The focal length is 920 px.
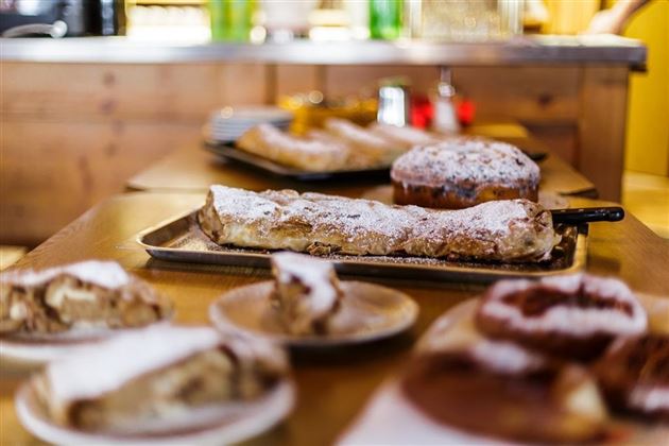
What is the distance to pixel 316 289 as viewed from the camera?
0.73 m

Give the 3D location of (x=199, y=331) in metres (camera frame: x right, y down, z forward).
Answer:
(-0.09, 0.07, 0.60)

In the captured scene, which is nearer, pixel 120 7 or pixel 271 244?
pixel 271 244

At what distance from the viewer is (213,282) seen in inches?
37.1

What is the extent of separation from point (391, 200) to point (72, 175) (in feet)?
6.94

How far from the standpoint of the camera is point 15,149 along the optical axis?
11.1ft

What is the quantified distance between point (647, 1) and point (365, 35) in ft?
3.63

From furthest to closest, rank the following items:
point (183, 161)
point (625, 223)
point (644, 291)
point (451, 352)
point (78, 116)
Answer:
1. point (78, 116)
2. point (183, 161)
3. point (625, 223)
4. point (644, 291)
5. point (451, 352)

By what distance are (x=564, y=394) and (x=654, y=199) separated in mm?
5407

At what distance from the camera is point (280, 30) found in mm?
3217

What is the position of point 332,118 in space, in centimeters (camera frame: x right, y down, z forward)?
(0, -29, 252)

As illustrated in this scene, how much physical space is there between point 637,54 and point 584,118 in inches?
11.2

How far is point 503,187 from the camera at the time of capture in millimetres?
1432

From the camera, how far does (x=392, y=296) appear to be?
0.82 metres

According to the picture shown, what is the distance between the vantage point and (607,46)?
3033 millimetres

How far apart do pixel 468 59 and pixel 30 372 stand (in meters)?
2.57

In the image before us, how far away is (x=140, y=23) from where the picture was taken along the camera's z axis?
6.25 m

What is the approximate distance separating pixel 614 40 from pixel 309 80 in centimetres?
108

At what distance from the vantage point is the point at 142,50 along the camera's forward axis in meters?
3.09

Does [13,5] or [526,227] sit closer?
[526,227]

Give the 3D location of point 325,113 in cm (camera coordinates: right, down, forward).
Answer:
(-3, -31, 255)

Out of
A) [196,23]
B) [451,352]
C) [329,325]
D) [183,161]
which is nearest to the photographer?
[451,352]

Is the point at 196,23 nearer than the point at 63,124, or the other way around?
the point at 63,124
